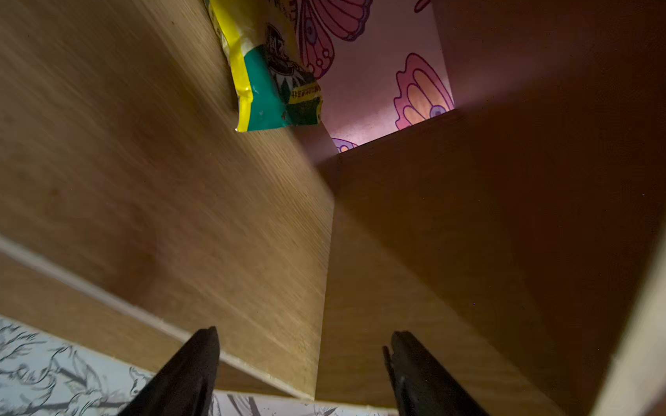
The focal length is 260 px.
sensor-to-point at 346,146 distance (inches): 14.6
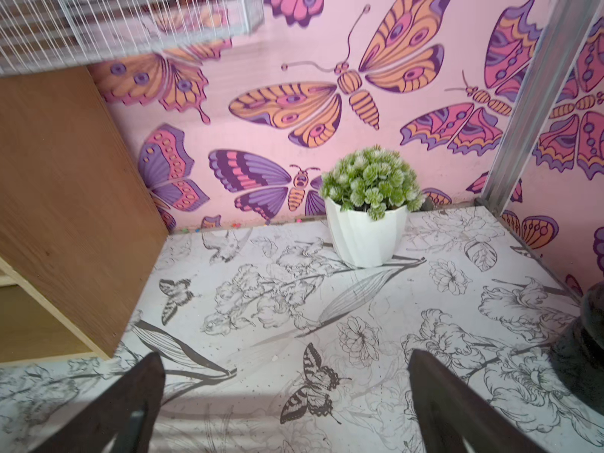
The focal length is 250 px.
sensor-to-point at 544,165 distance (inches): 17.9
